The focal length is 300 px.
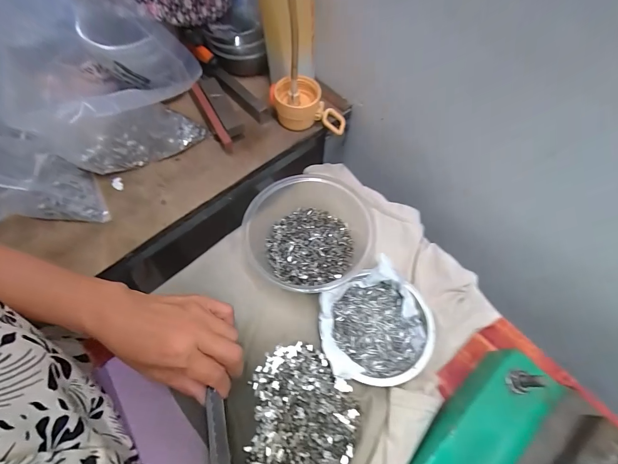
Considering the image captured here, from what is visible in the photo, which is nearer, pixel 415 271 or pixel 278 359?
pixel 278 359

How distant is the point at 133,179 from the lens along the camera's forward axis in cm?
40.4

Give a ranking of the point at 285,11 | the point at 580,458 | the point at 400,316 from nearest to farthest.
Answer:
the point at 580,458, the point at 285,11, the point at 400,316

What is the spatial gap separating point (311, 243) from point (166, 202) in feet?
0.648

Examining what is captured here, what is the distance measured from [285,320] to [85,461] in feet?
0.656

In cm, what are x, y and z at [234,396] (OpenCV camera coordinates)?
(-7.9, 17.5, 31.7)

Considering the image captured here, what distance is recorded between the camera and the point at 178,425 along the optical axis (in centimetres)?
31.7

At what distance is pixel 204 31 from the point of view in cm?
42.5

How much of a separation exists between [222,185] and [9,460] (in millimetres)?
297

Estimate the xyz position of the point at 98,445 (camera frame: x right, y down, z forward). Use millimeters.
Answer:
(-162, 165, 231)

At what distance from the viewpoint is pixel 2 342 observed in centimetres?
19.3

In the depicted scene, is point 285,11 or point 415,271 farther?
point 415,271

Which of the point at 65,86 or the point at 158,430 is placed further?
the point at 65,86

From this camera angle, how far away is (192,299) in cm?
28.2

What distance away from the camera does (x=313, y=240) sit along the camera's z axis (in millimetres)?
362

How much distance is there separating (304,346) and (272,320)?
47 millimetres

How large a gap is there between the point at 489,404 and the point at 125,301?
34.5 centimetres

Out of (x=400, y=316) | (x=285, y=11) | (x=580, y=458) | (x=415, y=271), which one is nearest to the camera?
(x=580, y=458)

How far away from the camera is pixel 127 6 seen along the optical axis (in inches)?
14.09

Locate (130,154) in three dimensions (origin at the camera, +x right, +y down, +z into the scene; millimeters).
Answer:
(-242, -105, 408)

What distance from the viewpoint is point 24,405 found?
7.34 inches

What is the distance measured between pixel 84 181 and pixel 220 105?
0.204 metres

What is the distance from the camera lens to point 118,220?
1.216 feet
